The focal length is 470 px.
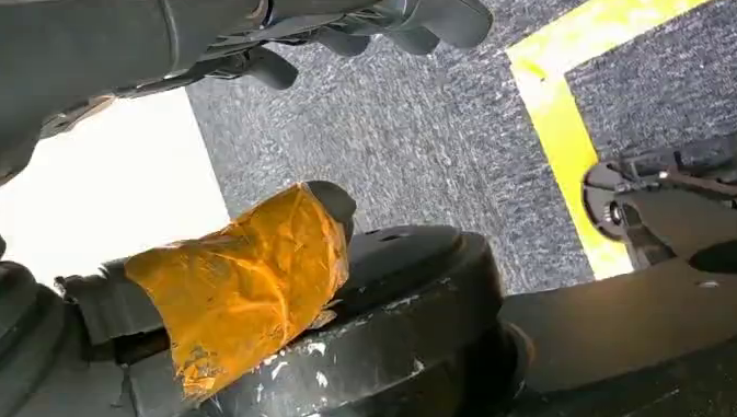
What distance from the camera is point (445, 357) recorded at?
0.112 m

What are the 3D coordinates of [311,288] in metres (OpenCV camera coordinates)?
(-0.012, 0.017, 0.101)

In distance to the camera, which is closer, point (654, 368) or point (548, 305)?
point (654, 368)

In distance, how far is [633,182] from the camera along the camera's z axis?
22.07 inches

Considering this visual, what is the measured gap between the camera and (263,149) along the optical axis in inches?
45.77

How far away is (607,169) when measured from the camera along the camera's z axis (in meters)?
0.592

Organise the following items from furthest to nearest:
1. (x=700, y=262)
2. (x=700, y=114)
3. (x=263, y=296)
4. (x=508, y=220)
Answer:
(x=508, y=220)
(x=700, y=114)
(x=700, y=262)
(x=263, y=296)

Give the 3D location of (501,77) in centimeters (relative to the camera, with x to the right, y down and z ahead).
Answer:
(18.6, -18.6, 66.8)

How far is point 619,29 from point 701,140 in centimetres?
15.4

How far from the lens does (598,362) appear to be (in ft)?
0.425

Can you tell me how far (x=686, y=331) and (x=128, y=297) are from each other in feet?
0.479

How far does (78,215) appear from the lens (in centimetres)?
121.7

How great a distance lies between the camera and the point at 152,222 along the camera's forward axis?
1.349m

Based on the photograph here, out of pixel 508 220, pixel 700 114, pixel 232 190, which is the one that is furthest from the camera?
pixel 232 190

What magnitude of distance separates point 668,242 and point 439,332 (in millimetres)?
201

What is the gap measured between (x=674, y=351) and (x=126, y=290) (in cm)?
13.4

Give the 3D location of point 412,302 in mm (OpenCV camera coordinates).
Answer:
(10, 22, 109)

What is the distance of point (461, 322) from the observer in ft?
0.383

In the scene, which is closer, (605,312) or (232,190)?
(605,312)

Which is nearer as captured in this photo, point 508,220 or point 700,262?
point 700,262

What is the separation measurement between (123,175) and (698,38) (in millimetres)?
1305

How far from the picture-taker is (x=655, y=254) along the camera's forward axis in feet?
0.886

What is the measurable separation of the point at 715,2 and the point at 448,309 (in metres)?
0.544
